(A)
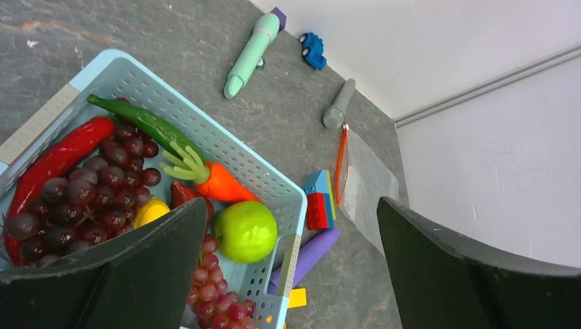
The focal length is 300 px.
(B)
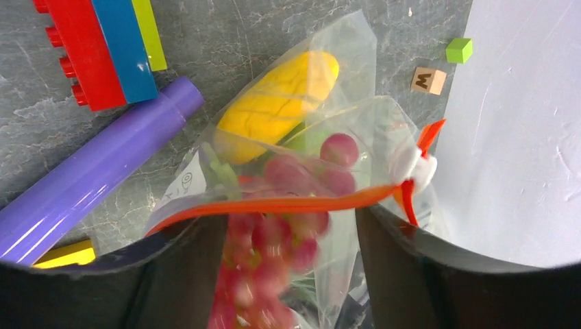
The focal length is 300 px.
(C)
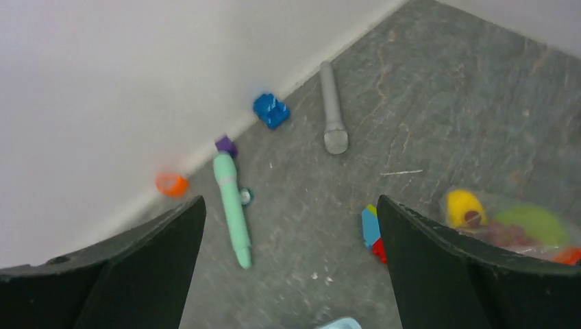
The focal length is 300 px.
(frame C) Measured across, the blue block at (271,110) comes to 0.056 m.
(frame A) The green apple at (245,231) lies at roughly 0.347 m from the camera.
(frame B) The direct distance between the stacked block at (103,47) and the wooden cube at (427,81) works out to 0.359 m.
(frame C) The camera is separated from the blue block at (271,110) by 0.635 m.
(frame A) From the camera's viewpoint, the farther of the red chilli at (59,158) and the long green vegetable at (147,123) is the long green vegetable.
